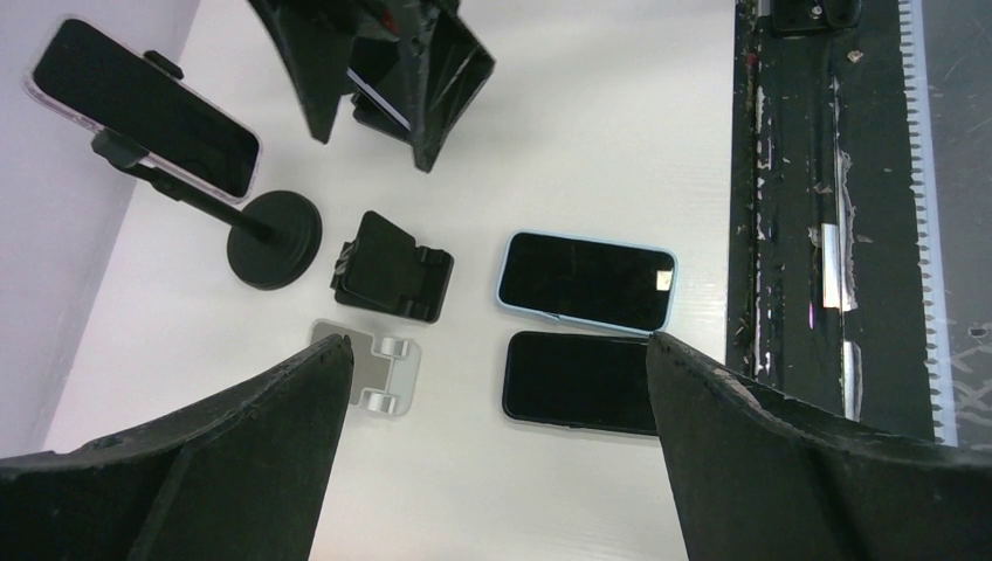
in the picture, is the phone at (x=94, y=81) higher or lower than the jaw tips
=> Higher
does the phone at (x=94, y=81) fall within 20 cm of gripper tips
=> No
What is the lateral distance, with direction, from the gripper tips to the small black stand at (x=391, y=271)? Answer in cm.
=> Left: 9 cm
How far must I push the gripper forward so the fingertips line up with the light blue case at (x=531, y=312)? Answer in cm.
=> 18 cm
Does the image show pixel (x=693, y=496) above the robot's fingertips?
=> No
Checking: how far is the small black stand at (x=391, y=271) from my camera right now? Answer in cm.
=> 44 cm
